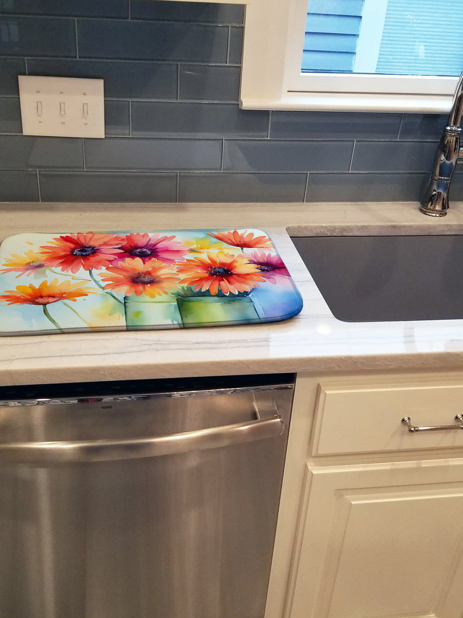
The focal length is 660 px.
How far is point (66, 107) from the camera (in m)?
1.30
